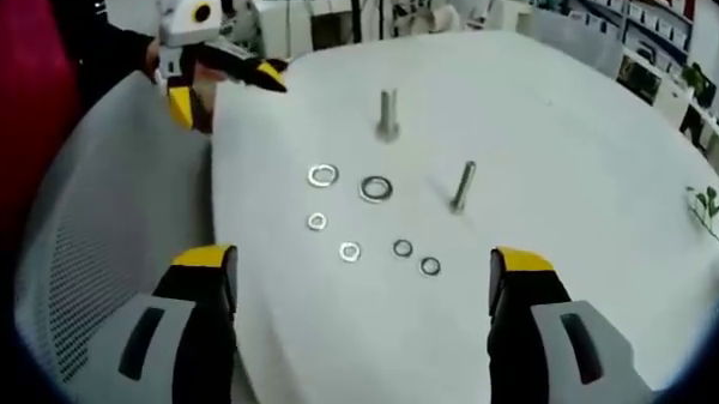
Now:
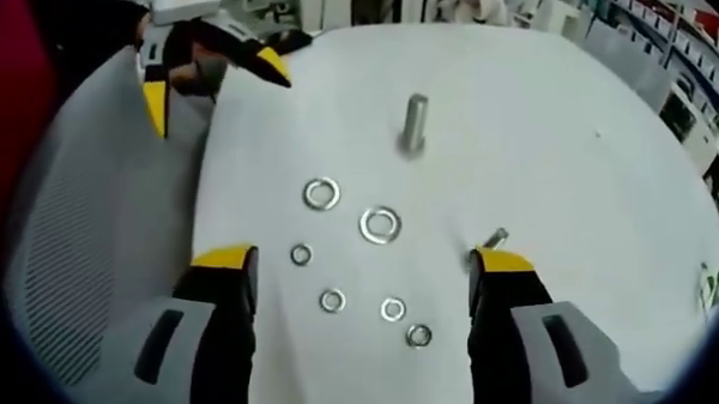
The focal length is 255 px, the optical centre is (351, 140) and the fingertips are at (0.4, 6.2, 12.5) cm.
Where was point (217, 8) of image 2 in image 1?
[217, 35]
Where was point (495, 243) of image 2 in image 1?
[467, 173]
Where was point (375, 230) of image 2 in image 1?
[371, 194]
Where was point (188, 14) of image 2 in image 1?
[196, 38]
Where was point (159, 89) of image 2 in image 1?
[185, 92]
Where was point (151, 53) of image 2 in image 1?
[170, 67]
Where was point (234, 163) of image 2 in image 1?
[242, 164]
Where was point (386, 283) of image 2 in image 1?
[390, 230]
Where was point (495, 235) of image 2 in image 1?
[466, 169]
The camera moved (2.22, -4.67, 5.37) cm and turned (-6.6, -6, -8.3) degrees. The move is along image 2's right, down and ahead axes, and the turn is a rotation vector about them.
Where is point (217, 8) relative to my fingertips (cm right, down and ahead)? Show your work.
In image 1: (217, 35)
Lens distortion: too large to triangulate
Estimated depth ≈ 21.8 cm
Right of the camera ≈ -14.3 cm
Down from the camera ≈ -14.0 cm
Offset = (right, down, depth) − fingertips = (-14.3, -14.0, 21.8) − (0.4, 6.2, 12.5) = (-14.7, -20.2, 9.3) cm
Between the fingers? no
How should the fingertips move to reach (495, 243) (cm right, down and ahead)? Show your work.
In image 1: (467, 173)
Lens distortion: too large to triangulate
Estimated depth ≈ 13.7 cm
Right of the camera ≈ 9.3 cm
Down from the camera ≈ 6.7 cm
Offset = (right, down, depth) − fingertips = (9.3, 6.7, 13.7) − (0.4, 6.2, 12.5) = (8.9, 0.5, 1.2) cm
Between the fingers? no
